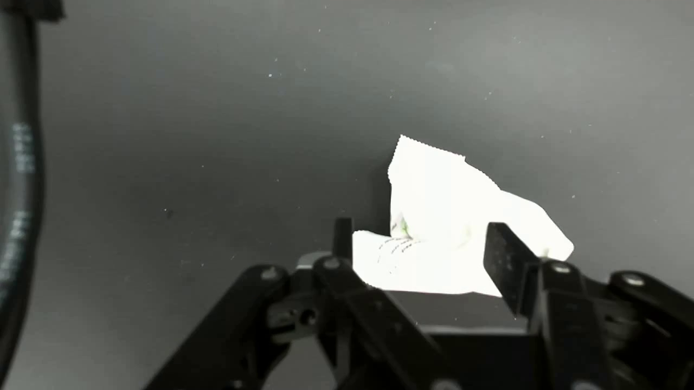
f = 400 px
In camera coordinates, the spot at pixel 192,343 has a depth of 8.8 centimetres.
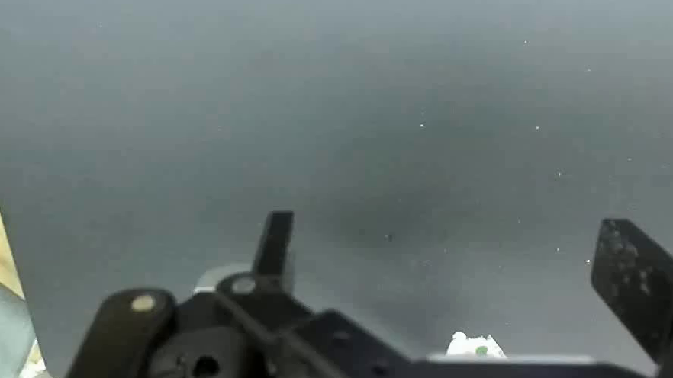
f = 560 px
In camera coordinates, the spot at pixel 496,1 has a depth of 53.9 centimetres.
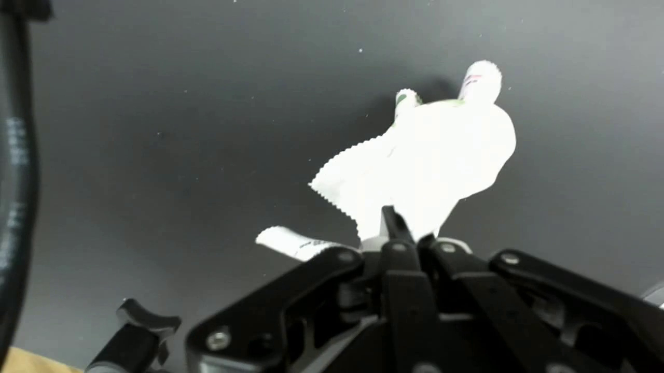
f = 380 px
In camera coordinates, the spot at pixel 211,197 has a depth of 40.4 centimetres.
